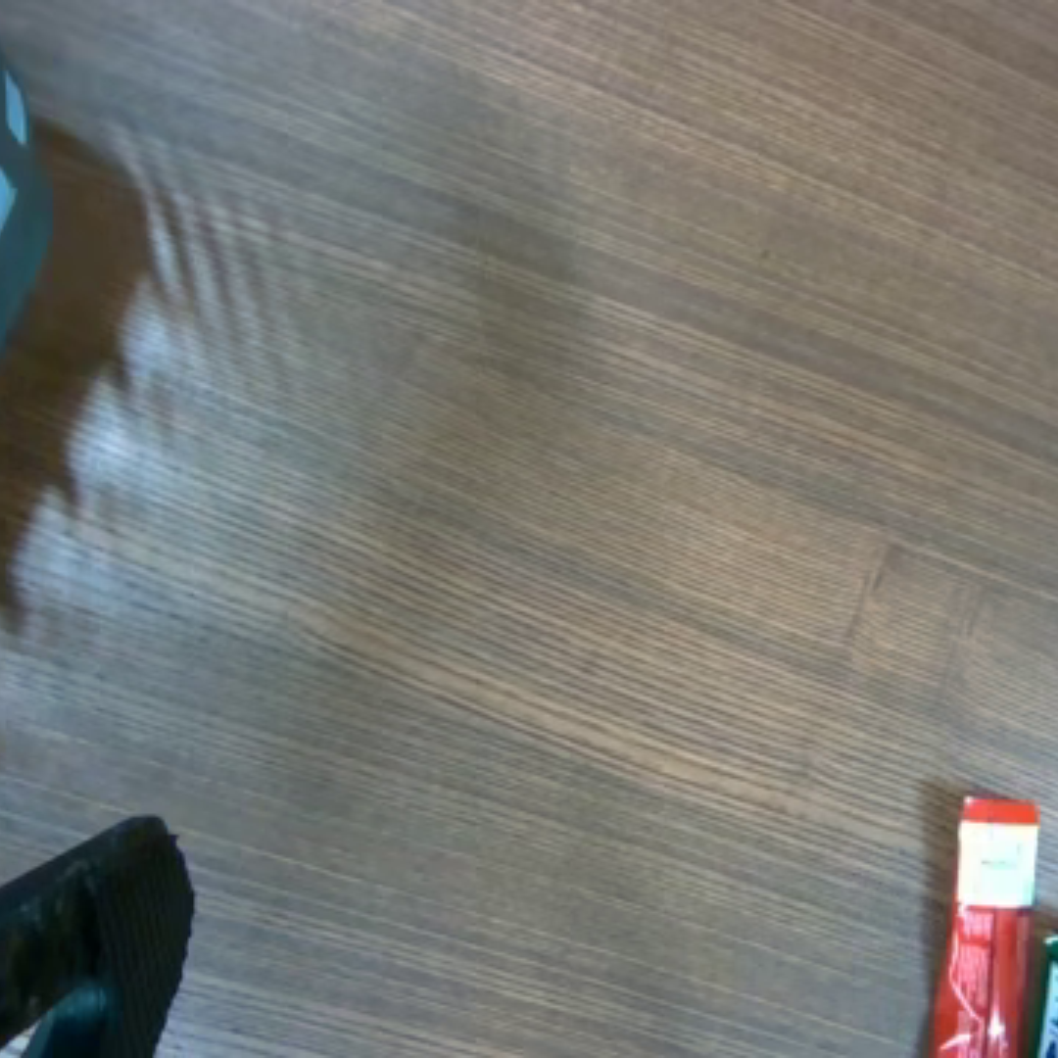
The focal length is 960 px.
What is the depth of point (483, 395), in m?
0.300
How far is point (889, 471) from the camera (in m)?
0.321
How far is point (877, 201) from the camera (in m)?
0.334
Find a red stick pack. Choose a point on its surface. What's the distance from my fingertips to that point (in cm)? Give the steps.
Where the fingertips would meet: at (658, 869), depth: about 9.5 cm
Red stick pack: at (988, 950), depth: about 29.9 cm
Forward = object depth - fingertip depth = 29.9 - 9.5 = 20.4 cm
Right of the fingertips: about 10.2 cm
Down from the fingertips: about 9.9 cm
Total distance = sqrt(forward^2 + right^2 + down^2) = sqrt(20.4^2 + 10.2^2 + 9.9^2) = 24.9 cm
